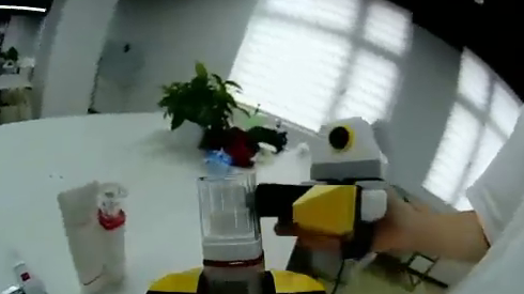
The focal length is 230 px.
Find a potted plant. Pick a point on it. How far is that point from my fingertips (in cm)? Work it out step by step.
Where the fingertips would meet: at (224, 261), depth ≈ 12.4 cm
Potted plant: at (203, 101), depth ≈ 94.2 cm
Forward = object depth - fingertip depth = 94.2 - 12.4 = 81.8 cm
Right of the fingertips ≈ -10.9 cm
Down from the fingertips ≈ -36.9 cm
Distance = sqrt(forward^2 + right^2 + down^2) = sqrt(81.8^2 + (-10.9)^2 + (-36.9)^2) = 90.4 cm
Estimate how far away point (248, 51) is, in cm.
213.0
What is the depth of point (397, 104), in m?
1.68
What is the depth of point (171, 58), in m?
2.44
